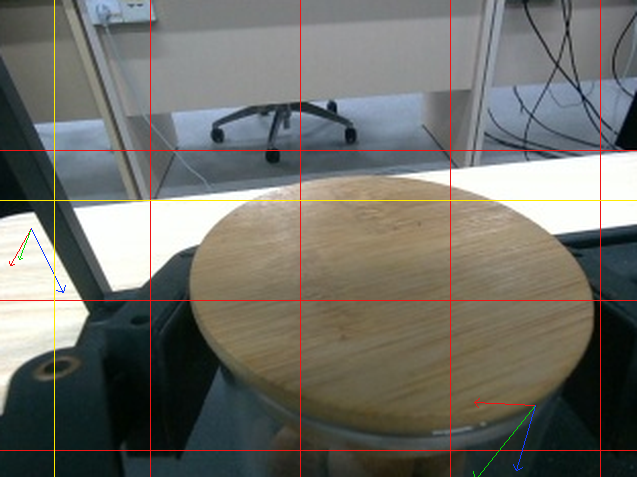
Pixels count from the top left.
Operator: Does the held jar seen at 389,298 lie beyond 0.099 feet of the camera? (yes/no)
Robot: yes
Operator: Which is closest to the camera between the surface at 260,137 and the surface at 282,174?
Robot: The surface at 282,174 is nearer.
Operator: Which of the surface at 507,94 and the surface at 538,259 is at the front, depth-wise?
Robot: The surface at 538,259 is the nearer one.
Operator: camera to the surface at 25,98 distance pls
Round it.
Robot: Depth: 5 feet.
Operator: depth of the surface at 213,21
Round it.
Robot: Maybe 4 feet.
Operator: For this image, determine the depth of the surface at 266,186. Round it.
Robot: That's 6 feet.
